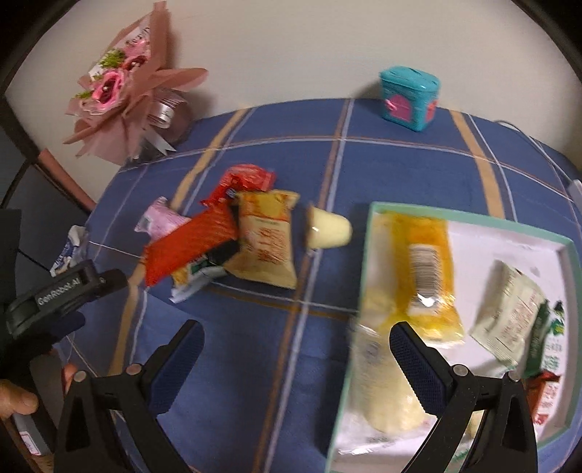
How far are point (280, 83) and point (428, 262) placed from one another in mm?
420

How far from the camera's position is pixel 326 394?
15.3 cm

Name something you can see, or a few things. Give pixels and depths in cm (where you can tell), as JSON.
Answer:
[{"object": "pale green packet", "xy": [509, 309]}, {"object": "small jelly cup", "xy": [329, 227], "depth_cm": 19.0}, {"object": "yellow packet", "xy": [422, 266], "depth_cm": 13.5}, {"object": "teal tray", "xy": [366, 262], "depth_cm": 16.5}]

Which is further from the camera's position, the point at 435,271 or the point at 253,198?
the point at 253,198

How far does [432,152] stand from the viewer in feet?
0.767

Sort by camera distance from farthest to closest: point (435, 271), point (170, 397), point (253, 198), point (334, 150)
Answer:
point (334, 150) → point (253, 198) → point (435, 271) → point (170, 397)

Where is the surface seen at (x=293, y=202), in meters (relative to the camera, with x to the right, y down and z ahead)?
(-0.001, -0.056, 0.232)

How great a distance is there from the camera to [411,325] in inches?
5.27

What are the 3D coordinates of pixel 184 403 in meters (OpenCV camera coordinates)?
(-0.111, 0.148, 0.170)

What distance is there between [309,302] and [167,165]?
40.2 centimetres

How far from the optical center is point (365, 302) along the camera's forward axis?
0.153 metres

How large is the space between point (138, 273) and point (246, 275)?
0.609 feet

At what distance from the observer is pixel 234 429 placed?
15.1 cm

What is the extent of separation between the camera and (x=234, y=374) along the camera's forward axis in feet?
0.580

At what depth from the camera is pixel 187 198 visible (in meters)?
0.300

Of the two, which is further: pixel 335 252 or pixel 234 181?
pixel 234 181

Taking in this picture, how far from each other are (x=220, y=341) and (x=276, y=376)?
0.064 m

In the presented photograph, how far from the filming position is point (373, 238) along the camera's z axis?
17.7 centimetres
